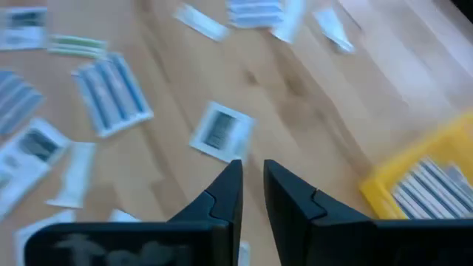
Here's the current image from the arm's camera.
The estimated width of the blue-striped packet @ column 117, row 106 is 5.6 cm.
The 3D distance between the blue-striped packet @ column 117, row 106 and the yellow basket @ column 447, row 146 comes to 33.9 cm.
